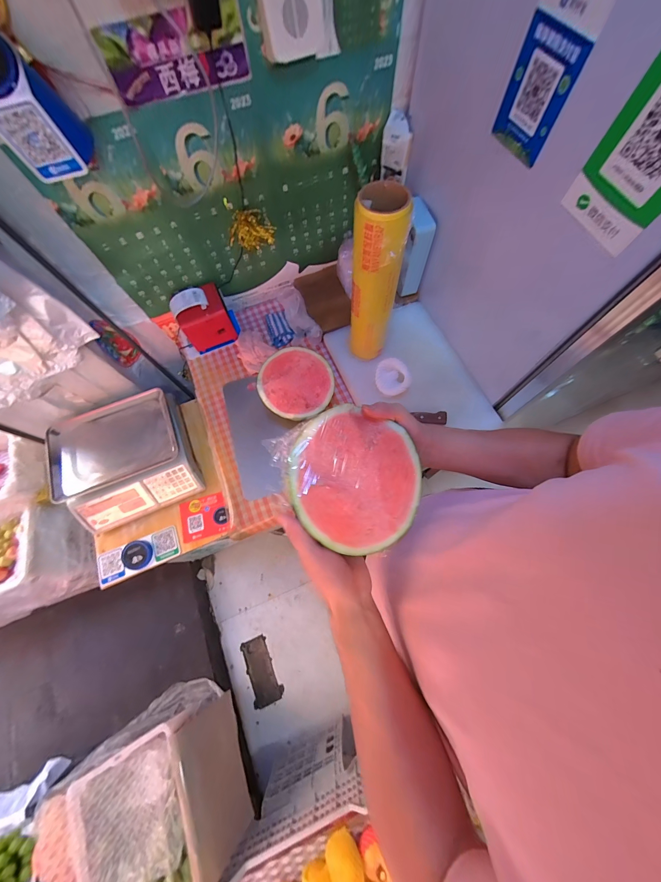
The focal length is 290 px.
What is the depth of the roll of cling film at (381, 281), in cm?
62.6
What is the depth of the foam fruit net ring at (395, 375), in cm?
72.4
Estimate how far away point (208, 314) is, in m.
0.750
